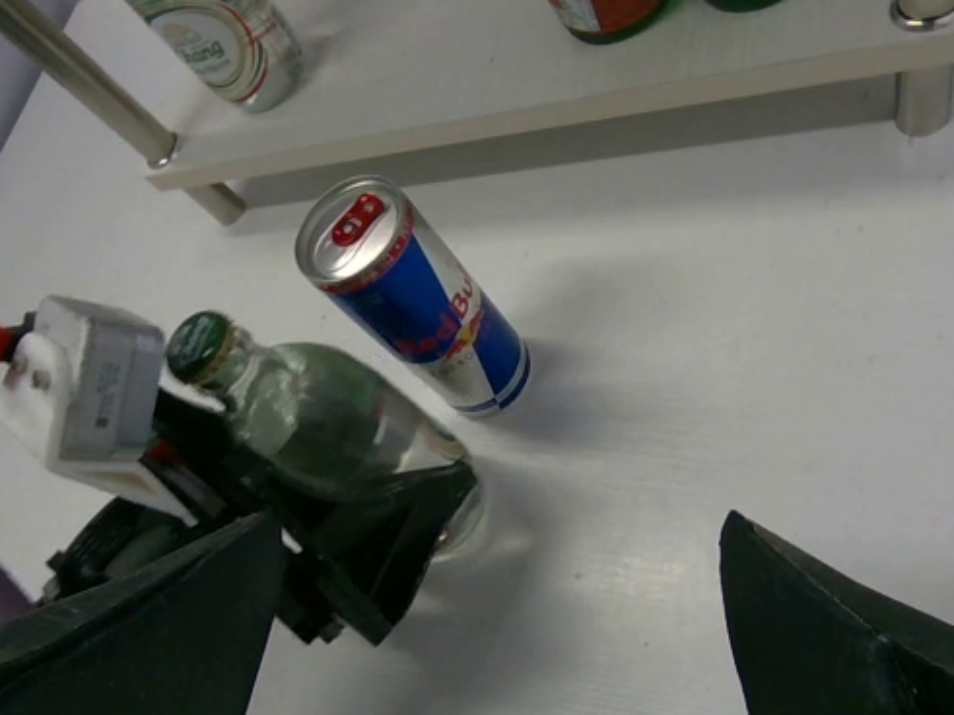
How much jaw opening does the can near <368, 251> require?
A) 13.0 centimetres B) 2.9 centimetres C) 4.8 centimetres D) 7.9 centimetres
C) 4.8 centimetres
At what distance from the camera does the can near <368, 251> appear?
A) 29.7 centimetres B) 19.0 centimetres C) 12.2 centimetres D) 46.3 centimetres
A) 29.7 centimetres
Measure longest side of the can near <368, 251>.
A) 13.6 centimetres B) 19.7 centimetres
A) 13.6 centimetres
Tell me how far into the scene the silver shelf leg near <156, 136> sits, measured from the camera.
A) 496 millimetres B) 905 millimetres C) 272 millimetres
A) 496 millimetres
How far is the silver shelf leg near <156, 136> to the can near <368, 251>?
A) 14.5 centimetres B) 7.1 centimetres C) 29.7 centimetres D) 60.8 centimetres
C) 29.7 centimetres
